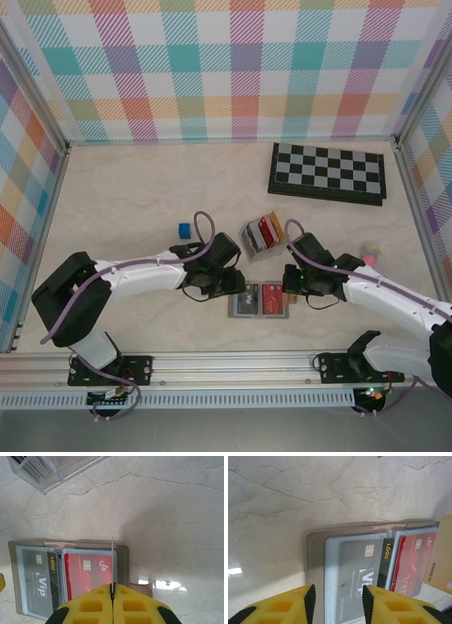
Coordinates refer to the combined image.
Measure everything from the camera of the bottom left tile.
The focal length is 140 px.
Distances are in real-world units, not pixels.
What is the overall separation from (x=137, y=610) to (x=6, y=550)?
200mm

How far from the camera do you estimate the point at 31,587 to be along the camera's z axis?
171mm

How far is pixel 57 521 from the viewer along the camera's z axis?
15.7 cm

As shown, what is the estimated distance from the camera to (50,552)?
6.02 inches

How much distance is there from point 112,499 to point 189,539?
7.8cm

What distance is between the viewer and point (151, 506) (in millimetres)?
123

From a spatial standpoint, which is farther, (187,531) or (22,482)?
(22,482)

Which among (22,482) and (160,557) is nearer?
(160,557)

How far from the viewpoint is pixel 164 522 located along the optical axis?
0.122 metres

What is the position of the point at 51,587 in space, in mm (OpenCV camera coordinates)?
(-69, 55, 160)

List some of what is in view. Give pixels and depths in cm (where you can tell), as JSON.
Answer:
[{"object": "cream card", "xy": [112, 557]}, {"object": "holder", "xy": [123, 561], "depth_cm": 13.7}]

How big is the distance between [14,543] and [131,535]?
15.8 centimetres

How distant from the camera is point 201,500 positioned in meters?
0.110

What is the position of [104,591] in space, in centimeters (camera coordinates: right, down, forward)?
(-0.3, 2.9, 8.0)

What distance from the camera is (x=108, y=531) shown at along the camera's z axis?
0.456 ft

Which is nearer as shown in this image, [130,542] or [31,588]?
[130,542]

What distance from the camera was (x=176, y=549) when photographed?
4.79 inches

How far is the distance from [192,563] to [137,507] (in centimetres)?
7.0
